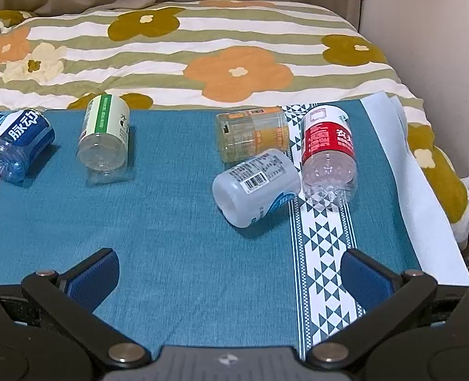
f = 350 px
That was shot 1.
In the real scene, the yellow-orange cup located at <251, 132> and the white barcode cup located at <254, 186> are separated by 9cm, point to point.
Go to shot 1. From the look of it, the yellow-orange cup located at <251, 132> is 39cm from the camera.
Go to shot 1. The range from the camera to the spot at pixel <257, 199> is 33cm.
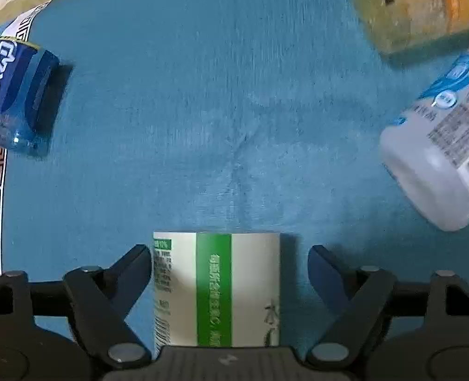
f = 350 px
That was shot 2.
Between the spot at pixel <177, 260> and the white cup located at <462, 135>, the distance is 12cm.
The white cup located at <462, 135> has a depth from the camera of 11cm.
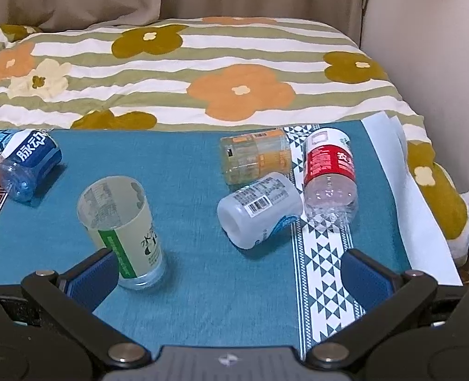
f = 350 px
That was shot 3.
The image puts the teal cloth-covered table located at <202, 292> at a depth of 34cm.
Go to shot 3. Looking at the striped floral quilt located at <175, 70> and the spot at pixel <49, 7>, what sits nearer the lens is the striped floral quilt located at <175, 70>.
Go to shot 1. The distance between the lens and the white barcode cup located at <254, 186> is 33cm.
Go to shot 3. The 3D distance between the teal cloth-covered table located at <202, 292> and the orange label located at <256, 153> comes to 17cm.
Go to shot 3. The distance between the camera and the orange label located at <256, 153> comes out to 40cm.
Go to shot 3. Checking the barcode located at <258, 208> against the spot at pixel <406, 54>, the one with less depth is the barcode located at <258, 208>.
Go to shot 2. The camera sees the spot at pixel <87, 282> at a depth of 9cm.
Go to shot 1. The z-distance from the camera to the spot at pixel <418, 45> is 94cm.
